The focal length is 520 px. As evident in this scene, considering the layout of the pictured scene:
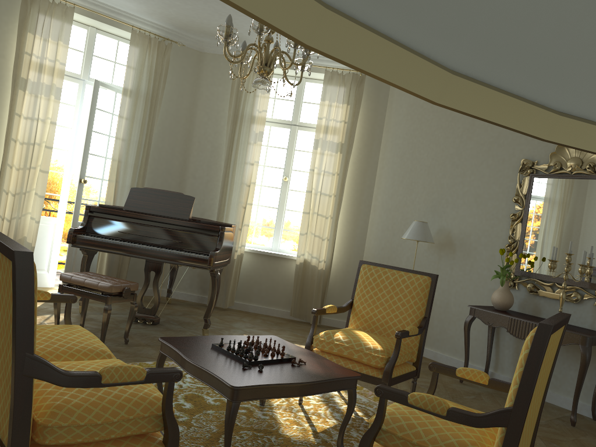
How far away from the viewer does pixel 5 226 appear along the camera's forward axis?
5801 millimetres

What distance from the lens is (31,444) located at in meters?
1.76

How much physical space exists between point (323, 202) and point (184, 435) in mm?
4323

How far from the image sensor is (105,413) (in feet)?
5.98

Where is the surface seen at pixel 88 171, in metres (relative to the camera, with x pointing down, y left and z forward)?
(-0.66, 2.67, 6.56)

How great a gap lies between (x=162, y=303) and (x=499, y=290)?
4133mm

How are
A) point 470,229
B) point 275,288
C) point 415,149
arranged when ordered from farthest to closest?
point 275,288 > point 415,149 > point 470,229

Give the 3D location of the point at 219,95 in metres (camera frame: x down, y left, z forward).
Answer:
(-1.79, 1.10, 7.25)

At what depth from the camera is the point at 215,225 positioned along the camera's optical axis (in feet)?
17.8

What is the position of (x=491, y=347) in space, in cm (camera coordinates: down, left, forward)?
(128, -200, 533)

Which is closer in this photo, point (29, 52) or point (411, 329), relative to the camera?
point (411, 329)

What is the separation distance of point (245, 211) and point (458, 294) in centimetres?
291

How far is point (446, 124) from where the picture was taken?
6.20 metres

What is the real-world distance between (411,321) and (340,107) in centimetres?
379

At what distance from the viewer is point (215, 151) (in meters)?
7.24

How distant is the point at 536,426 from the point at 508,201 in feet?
11.6

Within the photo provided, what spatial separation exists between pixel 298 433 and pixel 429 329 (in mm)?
3213

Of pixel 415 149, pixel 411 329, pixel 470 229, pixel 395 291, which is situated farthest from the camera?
pixel 415 149

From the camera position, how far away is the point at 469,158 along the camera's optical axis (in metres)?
5.90

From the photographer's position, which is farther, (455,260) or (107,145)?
(107,145)

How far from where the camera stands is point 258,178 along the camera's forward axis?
7.49 meters

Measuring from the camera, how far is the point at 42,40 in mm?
5859

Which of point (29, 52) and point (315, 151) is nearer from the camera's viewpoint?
point (29, 52)
